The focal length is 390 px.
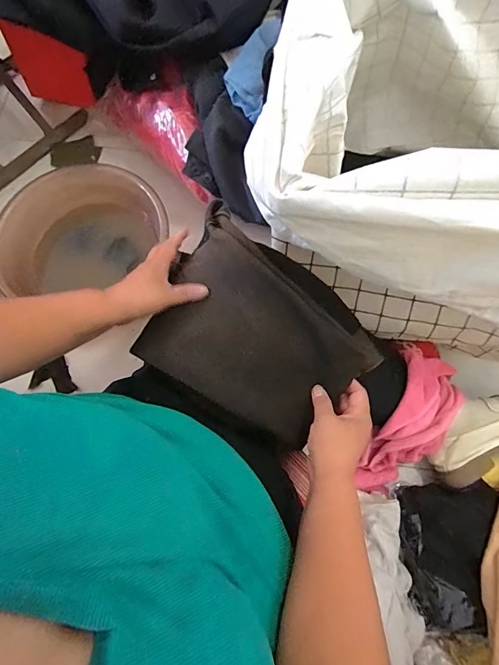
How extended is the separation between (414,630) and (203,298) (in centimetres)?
54.3

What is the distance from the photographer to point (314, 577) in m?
0.339

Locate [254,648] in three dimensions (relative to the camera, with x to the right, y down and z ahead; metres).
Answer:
(0.004, 0.223, 0.273)

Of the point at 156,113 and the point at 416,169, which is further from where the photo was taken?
the point at 156,113

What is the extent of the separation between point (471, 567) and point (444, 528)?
0.179 feet

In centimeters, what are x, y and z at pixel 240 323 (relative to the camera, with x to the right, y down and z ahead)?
(-1.1, -1.1, 47.3)

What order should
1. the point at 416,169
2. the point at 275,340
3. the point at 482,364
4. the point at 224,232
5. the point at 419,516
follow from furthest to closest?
the point at 482,364, the point at 419,516, the point at 224,232, the point at 275,340, the point at 416,169

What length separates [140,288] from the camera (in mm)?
480

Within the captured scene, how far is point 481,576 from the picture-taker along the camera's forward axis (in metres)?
0.527

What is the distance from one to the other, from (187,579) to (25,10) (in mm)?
911

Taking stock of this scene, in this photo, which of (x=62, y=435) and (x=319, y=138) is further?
(x=319, y=138)

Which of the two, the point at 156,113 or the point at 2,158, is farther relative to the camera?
the point at 2,158

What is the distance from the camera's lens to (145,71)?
2.302ft

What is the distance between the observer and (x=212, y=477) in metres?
0.352

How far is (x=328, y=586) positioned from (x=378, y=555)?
299 millimetres

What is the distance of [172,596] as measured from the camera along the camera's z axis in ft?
0.816

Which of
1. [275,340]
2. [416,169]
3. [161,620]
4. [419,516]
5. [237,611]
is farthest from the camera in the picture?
[419,516]

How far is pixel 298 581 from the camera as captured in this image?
343 mm

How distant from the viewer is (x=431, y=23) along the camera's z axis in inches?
19.74

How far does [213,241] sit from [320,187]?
20.1 cm

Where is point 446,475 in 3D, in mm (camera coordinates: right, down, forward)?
(315, 229, 619)

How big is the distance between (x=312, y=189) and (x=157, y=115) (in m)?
0.510

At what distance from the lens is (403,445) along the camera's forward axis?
1.955 feet
